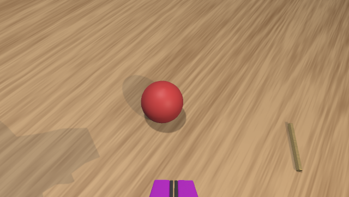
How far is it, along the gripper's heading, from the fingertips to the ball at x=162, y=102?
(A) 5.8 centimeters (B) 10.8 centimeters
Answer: (B)
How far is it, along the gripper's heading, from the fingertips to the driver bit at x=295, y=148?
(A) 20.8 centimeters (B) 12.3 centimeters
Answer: (B)
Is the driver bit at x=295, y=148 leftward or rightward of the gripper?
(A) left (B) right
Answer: (B)
